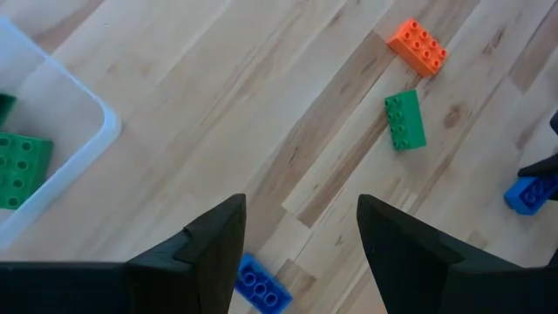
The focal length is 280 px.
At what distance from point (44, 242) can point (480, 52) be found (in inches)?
20.98

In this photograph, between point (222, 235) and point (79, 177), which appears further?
point (79, 177)

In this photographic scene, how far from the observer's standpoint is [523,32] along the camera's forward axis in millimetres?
373

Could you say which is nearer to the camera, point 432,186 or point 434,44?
point 434,44

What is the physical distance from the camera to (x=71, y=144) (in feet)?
0.864

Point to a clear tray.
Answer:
(88, 123)

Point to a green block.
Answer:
(22, 170)

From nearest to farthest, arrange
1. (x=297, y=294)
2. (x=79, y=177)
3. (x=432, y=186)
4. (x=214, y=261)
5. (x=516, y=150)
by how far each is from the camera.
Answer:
(x=214, y=261)
(x=79, y=177)
(x=297, y=294)
(x=432, y=186)
(x=516, y=150)

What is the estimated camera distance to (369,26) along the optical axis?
0.326 meters

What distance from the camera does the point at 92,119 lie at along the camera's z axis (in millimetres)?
267

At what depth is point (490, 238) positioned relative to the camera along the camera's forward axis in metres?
0.368

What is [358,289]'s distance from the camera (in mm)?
330

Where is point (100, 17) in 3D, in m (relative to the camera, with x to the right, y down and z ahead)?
(-0.172, -0.136, 0.267)

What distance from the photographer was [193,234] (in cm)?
7.2

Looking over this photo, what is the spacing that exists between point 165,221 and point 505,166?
426mm

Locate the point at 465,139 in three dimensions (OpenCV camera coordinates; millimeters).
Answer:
(235, -26, 357)

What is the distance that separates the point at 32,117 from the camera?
25.7 cm

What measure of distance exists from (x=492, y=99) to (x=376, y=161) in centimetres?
18.5

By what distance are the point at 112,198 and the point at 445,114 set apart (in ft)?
1.276
